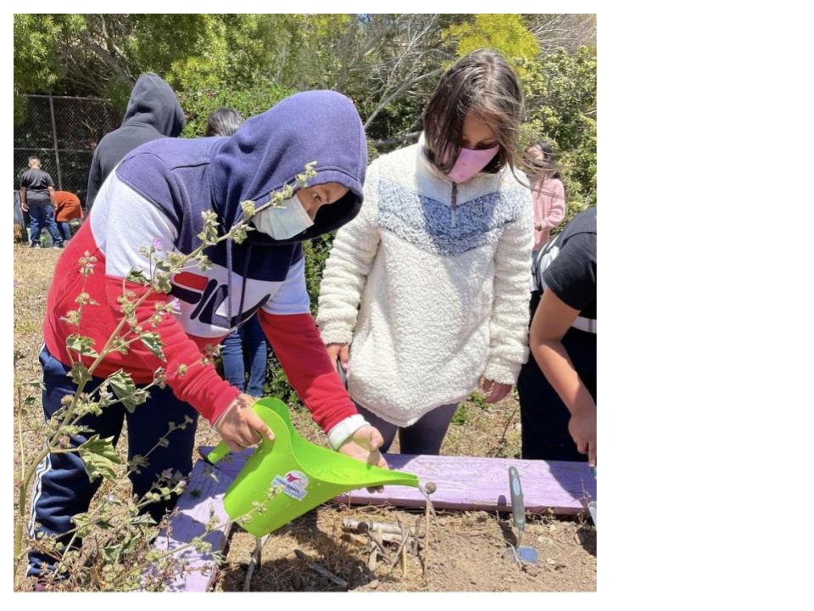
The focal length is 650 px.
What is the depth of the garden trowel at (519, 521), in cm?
150.7
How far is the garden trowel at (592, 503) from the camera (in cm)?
158.0
